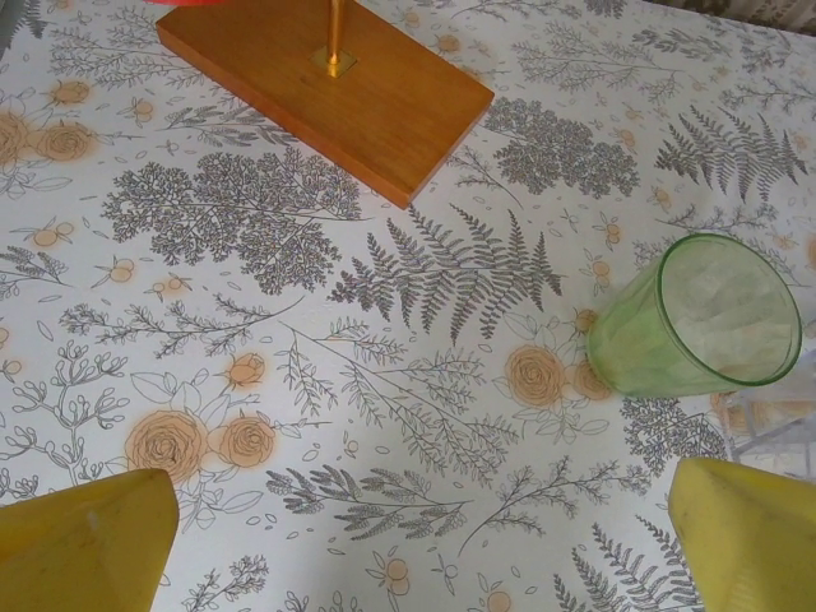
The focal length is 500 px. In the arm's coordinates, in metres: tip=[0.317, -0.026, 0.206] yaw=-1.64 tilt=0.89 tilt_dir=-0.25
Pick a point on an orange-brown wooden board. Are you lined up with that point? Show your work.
Orange-brown wooden board: at (333, 89)
Spot straight below the gripper: (345, 514)
Offset right in the picture ≈ -0.024 m
Offset up in the picture ≈ 0.272 m
Picture right, in the arm's axes = (cos(yaw), sin(yaw)) = (cos(-1.64), sin(-1.64)) = (-0.069, -0.998)
Picture up, in the arm's axes = (-sin(yaw), cos(yaw)) = (0.998, -0.069)
Move = offset right × picture right + offset up × picture up = -0.024 × (-0.069, -0.998) + 0.272 × (0.998, -0.069) = (0.273, 0.005) m
Goal = tip + move = (0.317, -0.026) + (0.273, 0.005) = (0.590, -0.021) m
Distance to move = √(0.273² + 0.005²) = 0.273 m
Lined up (within 0.02 m)? 0.273 ≥ 0.02, so no
